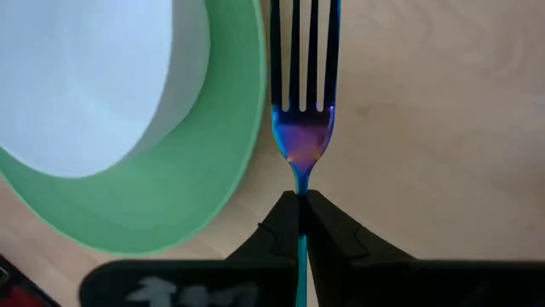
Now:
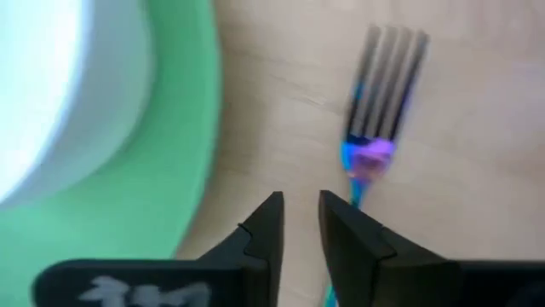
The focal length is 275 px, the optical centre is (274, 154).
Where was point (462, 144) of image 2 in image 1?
[469, 158]
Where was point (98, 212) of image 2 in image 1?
[162, 169]
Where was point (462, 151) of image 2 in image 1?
[468, 164]
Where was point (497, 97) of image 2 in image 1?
[512, 122]
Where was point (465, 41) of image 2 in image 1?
[495, 65]
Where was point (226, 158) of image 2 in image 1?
[265, 139]
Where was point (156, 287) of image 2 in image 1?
on the gripper
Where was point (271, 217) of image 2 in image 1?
on the gripper
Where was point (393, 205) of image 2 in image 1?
[399, 198]
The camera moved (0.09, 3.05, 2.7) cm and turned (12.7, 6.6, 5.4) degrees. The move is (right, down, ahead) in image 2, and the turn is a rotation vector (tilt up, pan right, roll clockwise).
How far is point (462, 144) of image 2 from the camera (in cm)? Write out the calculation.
Match in image 1: (469, 158)
Lens distortion: small
Without the rotation = (469, 158) rotated by (-12.7, -6.6, -5.4) degrees = (430, 201)
Parallax in y = 201 - 144 = 57 px
Pixels from centre = 201 - 154 = 47 px
Depth = (focal length × move down - pixels from centre × move ahead) / parallax = (275 × 3.05 - 47 × 2.7) / 57 = (838.75 - 126.9) / 57 = 711.85 / 57 = 12.5 cm
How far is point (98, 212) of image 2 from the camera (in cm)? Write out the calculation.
Match in image 1: (162, 169)
Lens distortion: small
Without the rotation = (162, 169) rotated by (-12.7, -6.6, -5.4) degrees = (122, 248)
Parallax in y = 248 - 212 = 36 px
Pixels from centre = 248 - 154 = 94 px
Depth = (focal length × move down - pixels from centre × move ahead) / parallax = (275 × 3.05 - 94 × 2.7) / 36 = (838.75 - 253.8) / 36 = 584.95 / 36 = 16.2 cm
